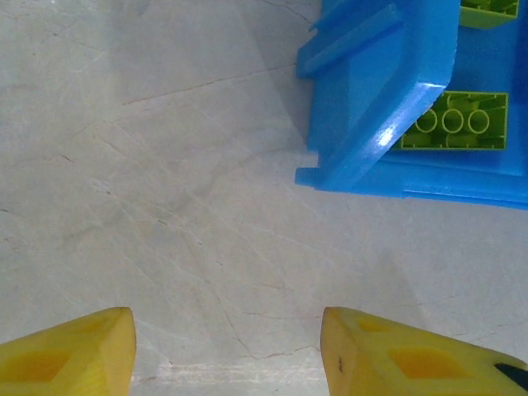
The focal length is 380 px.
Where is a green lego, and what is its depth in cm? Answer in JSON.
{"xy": [465, 120], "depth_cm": 20.4}
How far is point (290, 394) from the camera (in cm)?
22.3
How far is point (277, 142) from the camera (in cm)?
21.3
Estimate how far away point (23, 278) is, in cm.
19.6
